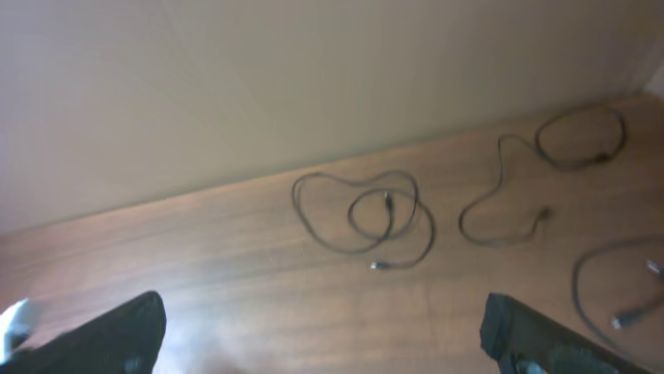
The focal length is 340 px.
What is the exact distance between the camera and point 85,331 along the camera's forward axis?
6.7cm

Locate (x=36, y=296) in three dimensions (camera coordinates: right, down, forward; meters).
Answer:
(-0.601, 0.227, 0.686)

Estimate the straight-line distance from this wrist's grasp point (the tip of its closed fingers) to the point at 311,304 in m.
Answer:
0.47

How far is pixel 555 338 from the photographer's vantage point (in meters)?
0.07

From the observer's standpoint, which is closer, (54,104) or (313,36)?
(313,36)

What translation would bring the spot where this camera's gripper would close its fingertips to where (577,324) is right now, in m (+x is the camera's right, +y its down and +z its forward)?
(0.321, 0.144, 0.335)

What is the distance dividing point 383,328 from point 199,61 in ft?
1.63

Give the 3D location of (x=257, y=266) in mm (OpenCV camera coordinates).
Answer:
(-127, 143, 601)

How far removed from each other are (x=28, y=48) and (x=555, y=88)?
87.7 centimetres

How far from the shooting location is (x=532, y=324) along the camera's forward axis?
7.5 centimetres

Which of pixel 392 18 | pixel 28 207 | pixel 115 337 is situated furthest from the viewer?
pixel 28 207

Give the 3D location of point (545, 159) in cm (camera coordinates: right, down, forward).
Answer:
(38.3, -4.7, 59.0)

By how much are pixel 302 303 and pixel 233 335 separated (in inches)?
4.70

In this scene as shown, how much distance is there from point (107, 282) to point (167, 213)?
17.3 centimetres

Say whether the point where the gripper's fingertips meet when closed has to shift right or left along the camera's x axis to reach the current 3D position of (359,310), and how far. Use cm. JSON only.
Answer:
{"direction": "right", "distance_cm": 4.7}

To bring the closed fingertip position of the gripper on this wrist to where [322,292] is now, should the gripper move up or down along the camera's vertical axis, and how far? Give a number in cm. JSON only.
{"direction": "down", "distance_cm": 13.6}

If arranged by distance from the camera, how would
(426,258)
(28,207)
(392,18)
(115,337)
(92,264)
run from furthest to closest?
(28,207) → (92,264) → (426,258) → (392,18) → (115,337)

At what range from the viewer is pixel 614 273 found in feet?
1.49

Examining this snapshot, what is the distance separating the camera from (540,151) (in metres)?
0.60

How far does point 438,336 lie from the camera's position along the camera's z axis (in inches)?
18.18

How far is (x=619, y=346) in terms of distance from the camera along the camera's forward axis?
40.6 cm

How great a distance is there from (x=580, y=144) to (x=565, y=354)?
0.67 m

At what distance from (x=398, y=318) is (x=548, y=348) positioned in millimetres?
452

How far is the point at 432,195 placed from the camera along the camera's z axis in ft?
1.97

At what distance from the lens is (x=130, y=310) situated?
0.08m

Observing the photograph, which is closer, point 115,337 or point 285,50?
point 115,337
